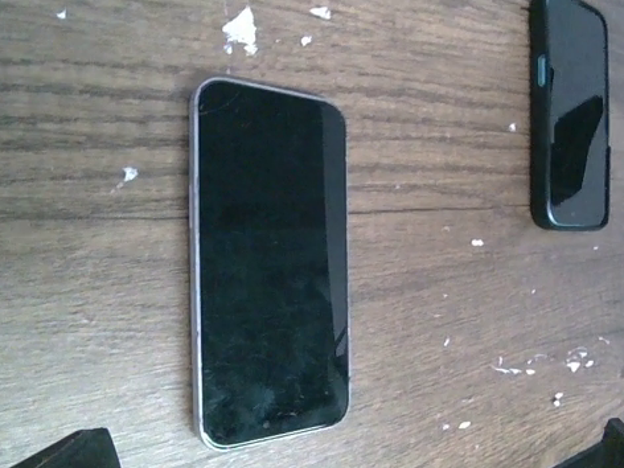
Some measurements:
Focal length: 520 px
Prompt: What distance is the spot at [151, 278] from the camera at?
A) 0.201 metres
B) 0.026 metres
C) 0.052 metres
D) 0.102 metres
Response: A)

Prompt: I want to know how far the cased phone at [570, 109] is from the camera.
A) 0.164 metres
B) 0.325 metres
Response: B)

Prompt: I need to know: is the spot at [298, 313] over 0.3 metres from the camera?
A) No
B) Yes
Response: A)

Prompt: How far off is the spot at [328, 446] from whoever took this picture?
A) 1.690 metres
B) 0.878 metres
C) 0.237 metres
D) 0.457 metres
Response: C)

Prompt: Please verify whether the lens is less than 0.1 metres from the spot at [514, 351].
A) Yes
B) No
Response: B)

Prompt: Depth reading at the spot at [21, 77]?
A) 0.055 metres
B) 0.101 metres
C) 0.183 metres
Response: C)

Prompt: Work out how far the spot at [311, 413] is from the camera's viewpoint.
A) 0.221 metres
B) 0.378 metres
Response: A)

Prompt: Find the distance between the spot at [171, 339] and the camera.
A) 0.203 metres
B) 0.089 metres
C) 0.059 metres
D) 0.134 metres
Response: A)

